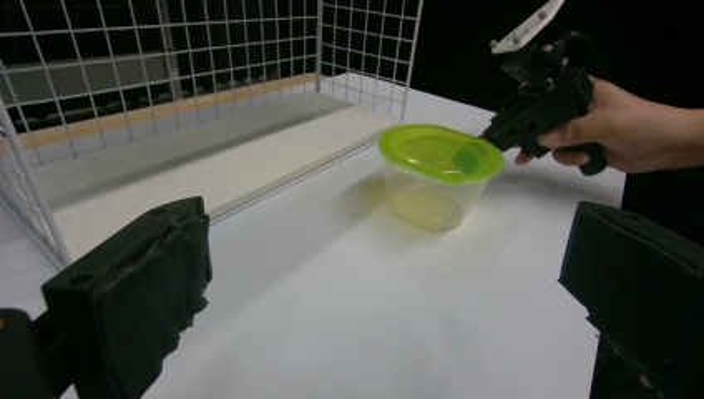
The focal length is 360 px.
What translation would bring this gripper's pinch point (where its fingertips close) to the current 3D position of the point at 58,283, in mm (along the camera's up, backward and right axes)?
(-6, 58, -55)

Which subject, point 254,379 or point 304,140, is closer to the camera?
point 254,379

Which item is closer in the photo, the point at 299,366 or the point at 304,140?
the point at 299,366

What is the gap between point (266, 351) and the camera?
0.649ft

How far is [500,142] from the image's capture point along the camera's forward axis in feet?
1.142

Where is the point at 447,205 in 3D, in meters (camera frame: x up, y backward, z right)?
(-0.005, -0.294, 0.079)

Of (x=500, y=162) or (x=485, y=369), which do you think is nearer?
(x=485, y=369)

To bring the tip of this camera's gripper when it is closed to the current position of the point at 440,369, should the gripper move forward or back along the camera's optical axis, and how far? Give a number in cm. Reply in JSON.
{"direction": "forward", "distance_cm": 8.6}

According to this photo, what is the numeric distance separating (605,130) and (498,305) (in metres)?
0.201

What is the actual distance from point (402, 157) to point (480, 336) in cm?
14.4

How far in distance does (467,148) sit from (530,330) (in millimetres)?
166

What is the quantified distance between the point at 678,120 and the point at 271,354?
1.234 feet

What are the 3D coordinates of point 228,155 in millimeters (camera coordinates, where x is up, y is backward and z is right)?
(43, -355, -121)

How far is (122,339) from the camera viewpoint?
60mm

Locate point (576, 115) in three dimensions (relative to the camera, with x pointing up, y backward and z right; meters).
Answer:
(0.075, -0.322, 0.205)

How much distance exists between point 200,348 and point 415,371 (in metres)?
0.119

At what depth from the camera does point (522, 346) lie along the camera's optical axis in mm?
216

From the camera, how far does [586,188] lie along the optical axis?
40.2 centimetres

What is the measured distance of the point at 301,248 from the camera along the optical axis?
0.272 m

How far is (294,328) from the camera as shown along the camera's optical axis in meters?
0.212

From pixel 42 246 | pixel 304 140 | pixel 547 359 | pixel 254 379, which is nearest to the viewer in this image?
pixel 254 379

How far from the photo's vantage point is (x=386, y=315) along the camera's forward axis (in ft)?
0.746

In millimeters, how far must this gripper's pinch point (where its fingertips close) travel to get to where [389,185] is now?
203

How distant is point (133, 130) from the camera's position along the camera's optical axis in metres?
0.383

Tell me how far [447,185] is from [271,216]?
14.5 centimetres

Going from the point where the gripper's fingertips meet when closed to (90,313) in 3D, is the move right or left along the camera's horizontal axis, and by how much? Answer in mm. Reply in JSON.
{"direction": "left", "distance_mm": 50}

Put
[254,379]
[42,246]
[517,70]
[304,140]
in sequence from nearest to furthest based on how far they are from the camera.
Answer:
[254,379] → [42,246] → [517,70] → [304,140]
